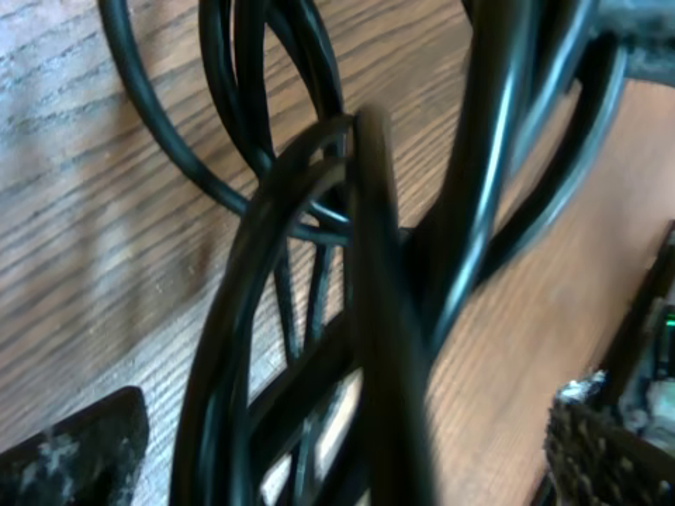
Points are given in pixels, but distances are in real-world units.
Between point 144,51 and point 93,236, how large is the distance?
64 millimetres

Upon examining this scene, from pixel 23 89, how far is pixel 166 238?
59mm

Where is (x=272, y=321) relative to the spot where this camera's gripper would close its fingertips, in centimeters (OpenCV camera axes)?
(-2.9, -0.6, 9.5)

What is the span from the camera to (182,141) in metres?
0.161

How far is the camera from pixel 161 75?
15.7 centimetres

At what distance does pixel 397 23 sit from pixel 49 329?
196mm

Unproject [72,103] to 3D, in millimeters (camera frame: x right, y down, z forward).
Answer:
(-81, -46, 142)

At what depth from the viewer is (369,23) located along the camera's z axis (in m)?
0.211

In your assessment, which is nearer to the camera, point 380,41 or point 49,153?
point 49,153

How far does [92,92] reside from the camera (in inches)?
5.72

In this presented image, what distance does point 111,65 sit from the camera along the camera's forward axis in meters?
0.148

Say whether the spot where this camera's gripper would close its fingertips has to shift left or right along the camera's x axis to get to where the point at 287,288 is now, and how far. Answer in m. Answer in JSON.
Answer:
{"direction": "left", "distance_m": 0.023}

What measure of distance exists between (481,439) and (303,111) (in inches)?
9.09

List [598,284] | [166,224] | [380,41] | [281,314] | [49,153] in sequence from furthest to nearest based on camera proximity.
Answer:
[598,284], [380,41], [281,314], [166,224], [49,153]

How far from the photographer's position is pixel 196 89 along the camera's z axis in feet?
0.541

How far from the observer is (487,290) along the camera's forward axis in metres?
0.283

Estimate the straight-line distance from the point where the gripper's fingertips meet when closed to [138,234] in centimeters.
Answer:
10.1

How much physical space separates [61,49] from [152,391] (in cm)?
11.4

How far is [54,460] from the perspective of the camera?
67 millimetres

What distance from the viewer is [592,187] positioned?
36.2 cm

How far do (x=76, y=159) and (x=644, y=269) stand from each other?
19.41 inches

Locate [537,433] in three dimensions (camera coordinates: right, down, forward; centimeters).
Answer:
(15.0, 13.6, 33.5)

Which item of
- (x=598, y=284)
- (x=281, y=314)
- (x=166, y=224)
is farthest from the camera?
(x=598, y=284)

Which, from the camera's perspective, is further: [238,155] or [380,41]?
[380,41]

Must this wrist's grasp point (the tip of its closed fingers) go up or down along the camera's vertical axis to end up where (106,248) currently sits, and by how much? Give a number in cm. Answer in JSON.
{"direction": "up", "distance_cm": 3.6}

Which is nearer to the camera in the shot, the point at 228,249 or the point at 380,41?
the point at 228,249

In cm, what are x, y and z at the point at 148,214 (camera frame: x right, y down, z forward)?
(-6.4, -1.3, 15.8)
